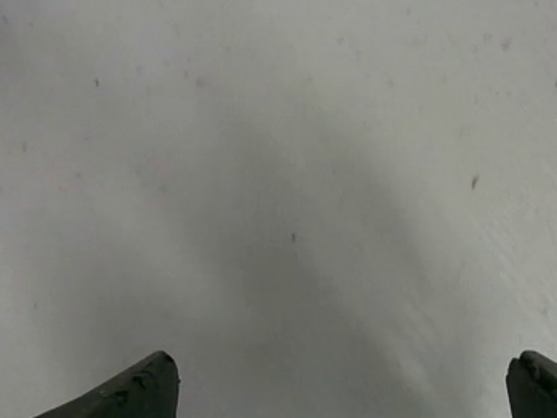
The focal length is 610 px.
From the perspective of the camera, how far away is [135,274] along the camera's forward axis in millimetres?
212

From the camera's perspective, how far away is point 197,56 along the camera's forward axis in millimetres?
221

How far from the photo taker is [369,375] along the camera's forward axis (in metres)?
0.200

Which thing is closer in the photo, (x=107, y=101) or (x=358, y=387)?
(x=358, y=387)

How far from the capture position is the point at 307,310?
20.5 centimetres

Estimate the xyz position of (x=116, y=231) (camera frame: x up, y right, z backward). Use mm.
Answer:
(-8, -54, -215)

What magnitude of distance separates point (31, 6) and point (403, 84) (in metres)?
0.132

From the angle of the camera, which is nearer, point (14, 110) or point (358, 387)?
point (358, 387)

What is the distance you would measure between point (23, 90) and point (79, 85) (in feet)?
0.063

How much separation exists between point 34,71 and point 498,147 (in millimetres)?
163

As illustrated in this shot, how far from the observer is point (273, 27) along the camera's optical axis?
22.0cm

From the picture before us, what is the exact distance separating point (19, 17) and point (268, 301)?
0.131 m

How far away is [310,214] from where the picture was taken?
0.687 ft

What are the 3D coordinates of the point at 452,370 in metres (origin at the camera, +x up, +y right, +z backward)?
(-0.055, 0.059, -0.197)

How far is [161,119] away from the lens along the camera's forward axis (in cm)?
21.9

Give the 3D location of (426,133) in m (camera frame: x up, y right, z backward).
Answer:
(0.026, 0.051, -0.210)

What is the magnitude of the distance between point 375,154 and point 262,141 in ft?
0.128

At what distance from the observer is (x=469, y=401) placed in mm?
195

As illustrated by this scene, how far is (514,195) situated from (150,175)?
0.125 m

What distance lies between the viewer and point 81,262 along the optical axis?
0.215 m
